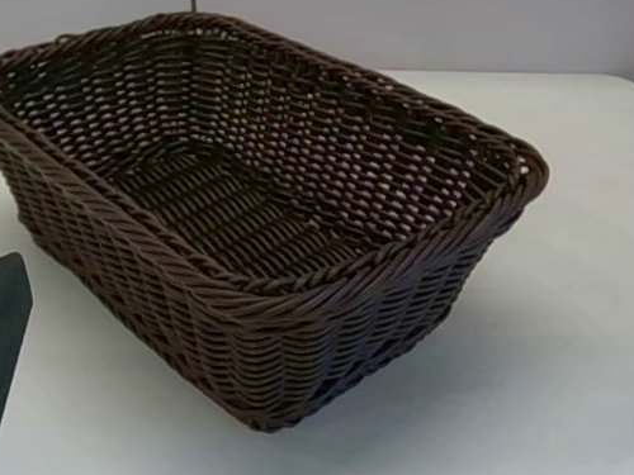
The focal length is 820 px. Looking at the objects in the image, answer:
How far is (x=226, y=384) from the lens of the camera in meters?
0.355

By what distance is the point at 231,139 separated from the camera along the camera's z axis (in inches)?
22.20

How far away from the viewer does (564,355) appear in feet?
1.363

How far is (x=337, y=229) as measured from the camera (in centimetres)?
49.6

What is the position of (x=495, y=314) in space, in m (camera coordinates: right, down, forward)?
(0.094, 0.042, 0.442)

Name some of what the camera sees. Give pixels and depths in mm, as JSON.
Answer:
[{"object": "dark brown basket", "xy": [245, 204], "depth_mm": 519}]

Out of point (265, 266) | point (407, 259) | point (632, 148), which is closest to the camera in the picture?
point (407, 259)

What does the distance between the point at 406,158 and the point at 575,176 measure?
0.556 feet

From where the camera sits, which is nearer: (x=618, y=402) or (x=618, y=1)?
(x=618, y=402)

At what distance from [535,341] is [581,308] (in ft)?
0.134

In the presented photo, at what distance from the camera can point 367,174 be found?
48.4 centimetres

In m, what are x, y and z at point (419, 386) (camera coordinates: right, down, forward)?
(0.049, 0.072, 0.393)

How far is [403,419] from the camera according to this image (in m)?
0.375

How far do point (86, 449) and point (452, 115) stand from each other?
24.7cm

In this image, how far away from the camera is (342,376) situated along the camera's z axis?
370mm

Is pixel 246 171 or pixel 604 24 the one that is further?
pixel 604 24

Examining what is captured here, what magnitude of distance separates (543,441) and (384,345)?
82mm

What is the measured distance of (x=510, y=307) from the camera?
17.65 inches
